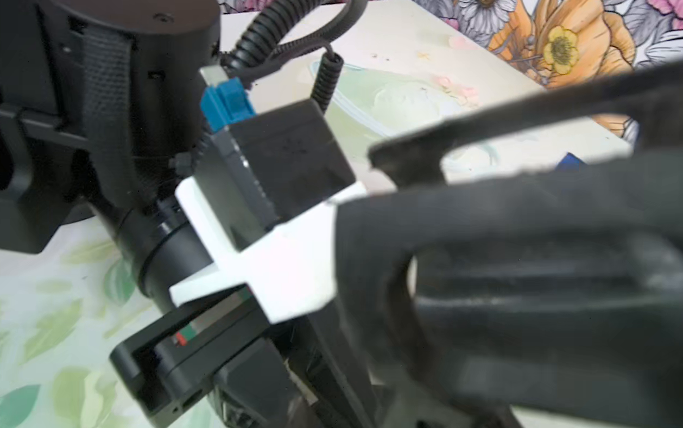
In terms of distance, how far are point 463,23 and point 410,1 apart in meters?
0.11

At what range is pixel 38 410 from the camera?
0.713 ft

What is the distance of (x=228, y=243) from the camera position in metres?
0.11

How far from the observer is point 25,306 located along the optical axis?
253 mm

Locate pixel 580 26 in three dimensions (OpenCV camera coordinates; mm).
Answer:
(335, -245, 460)

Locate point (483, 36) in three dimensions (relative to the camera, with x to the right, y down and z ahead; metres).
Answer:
(0.250, -0.289, 0.599)

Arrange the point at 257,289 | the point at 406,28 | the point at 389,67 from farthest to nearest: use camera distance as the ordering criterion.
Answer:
the point at 406,28
the point at 389,67
the point at 257,289

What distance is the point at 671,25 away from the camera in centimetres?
37.4

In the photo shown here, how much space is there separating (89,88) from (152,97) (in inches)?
0.67

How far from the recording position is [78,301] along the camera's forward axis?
0.26 meters

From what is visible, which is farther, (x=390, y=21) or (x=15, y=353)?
(x=390, y=21)

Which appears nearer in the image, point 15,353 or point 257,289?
point 257,289

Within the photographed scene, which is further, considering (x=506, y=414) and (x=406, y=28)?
(x=406, y=28)

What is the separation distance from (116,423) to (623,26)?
616mm

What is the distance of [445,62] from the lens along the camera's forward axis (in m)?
0.51

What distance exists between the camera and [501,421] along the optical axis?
3.05 inches

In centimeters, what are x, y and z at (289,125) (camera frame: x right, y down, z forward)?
(-1.2, -2.0, 9.1)

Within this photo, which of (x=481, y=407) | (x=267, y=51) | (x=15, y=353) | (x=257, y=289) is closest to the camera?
(x=481, y=407)

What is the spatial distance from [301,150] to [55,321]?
23.6 cm

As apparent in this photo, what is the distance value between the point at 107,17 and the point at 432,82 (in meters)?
0.41

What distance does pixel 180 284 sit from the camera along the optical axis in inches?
5.41

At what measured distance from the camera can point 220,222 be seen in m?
0.11

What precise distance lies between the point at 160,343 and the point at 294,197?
3.25 inches
